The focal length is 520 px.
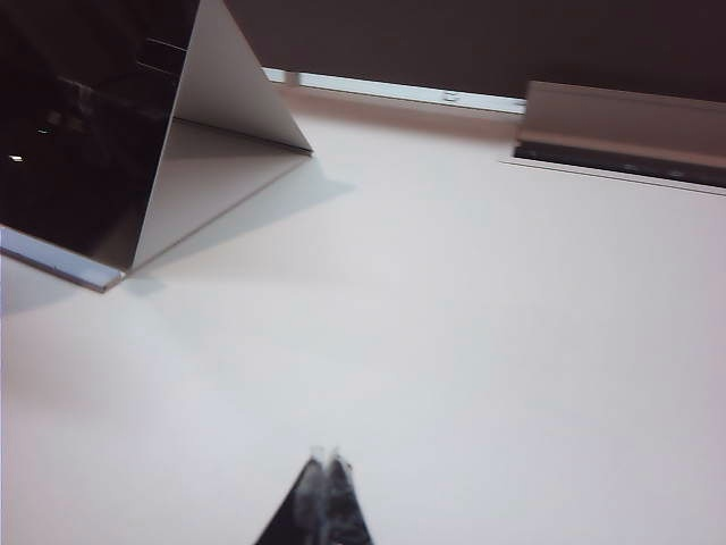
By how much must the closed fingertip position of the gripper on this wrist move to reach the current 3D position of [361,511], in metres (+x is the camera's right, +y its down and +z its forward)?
(0.005, 0.059, 0.113)

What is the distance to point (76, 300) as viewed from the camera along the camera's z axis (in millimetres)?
335

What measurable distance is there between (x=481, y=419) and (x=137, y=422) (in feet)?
0.569

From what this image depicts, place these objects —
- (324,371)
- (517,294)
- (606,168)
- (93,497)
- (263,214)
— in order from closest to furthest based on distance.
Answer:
(93,497) → (324,371) → (517,294) → (263,214) → (606,168)

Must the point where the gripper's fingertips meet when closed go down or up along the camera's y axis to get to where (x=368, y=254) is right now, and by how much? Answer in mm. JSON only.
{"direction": "up", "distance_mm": 57}

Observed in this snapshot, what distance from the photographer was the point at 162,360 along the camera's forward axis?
11.56 inches

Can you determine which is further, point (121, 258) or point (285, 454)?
point (121, 258)

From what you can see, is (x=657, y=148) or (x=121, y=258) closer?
(x=121, y=258)

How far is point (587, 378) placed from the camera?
290 millimetres

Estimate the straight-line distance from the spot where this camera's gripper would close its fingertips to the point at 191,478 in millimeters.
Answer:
152

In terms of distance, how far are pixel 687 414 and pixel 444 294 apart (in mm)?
151

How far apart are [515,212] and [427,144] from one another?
15.5cm

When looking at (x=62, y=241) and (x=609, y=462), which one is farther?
(x=62, y=241)

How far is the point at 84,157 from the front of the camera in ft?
1.064

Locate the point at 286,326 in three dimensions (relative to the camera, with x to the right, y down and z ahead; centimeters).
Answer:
(-5.2, 3.3, 31.7)

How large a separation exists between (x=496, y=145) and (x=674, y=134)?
7.36 inches

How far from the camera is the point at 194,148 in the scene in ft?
1.663

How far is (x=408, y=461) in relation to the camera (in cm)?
24.5

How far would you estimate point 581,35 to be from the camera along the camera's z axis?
0.561m

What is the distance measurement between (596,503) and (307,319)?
7.18 inches

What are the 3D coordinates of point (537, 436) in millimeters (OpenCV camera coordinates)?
(83, 82, 258)

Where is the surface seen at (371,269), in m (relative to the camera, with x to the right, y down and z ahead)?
(0.001, -0.002, 0.367)

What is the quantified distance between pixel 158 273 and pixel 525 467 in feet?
0.869

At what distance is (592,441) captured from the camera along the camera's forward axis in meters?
0.257

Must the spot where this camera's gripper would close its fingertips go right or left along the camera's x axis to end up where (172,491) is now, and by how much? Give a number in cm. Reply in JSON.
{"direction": "left", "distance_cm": 7.8}

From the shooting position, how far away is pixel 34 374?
0.933 feet

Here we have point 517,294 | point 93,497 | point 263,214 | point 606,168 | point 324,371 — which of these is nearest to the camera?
point 93,497
